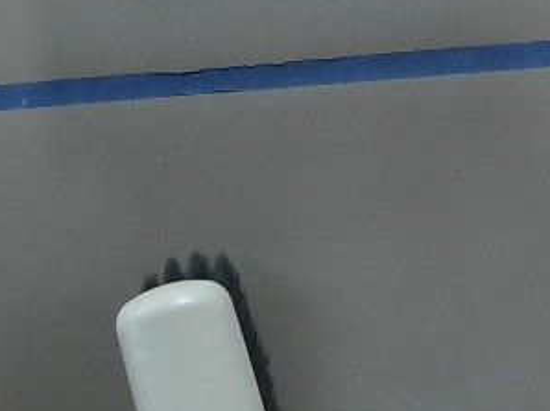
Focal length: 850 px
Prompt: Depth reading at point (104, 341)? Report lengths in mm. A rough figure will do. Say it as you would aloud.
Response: Three hundred thirty millimetres

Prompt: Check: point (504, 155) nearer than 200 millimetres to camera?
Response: No

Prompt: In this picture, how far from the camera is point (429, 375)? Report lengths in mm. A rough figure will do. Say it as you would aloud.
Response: Three hundred twenty-three millimetres

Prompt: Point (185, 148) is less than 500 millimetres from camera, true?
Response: Yes

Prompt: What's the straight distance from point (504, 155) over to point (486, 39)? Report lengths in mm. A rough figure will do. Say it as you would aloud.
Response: Forty-four millimetres

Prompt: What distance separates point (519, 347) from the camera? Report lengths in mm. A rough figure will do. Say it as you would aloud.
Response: Three hundred twenty millimetres

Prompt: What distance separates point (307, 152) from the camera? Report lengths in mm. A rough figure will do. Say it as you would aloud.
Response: Three hundred twenty-two millimetres

